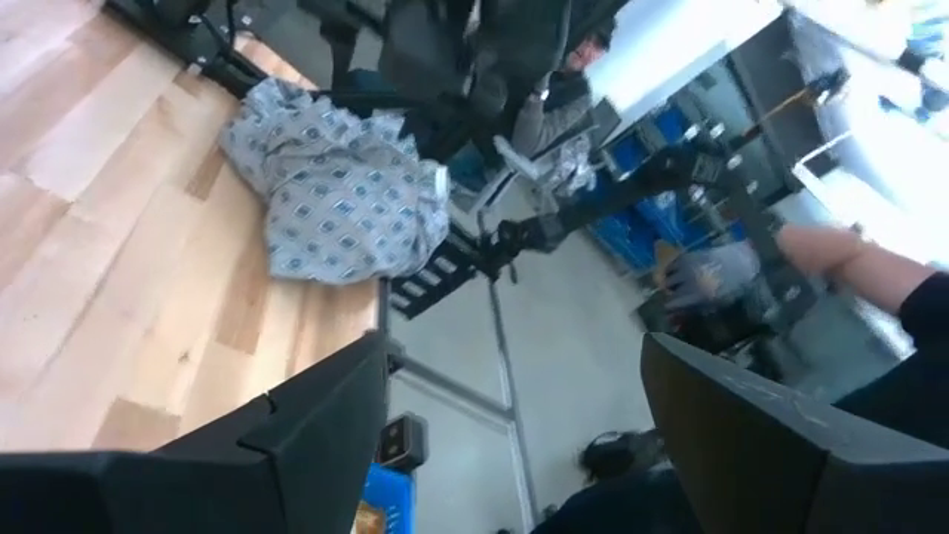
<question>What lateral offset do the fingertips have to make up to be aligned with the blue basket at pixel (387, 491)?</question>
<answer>Left: 9.1 centimeters.</answer>
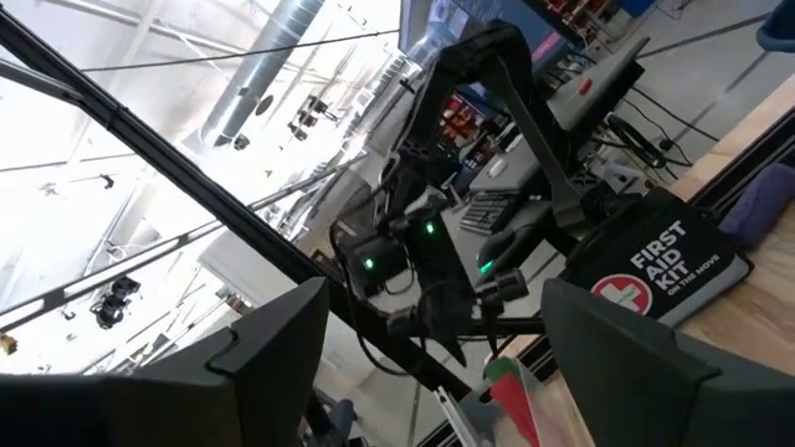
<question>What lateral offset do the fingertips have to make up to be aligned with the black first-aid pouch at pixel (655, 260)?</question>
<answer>Right: 27.7 centimeters.</answer>
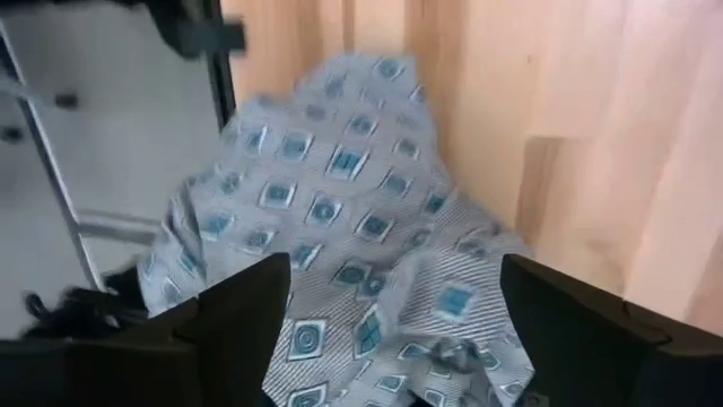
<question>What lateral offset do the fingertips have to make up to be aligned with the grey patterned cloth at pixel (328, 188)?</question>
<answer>Left: 2.8 centimeters.</answer>
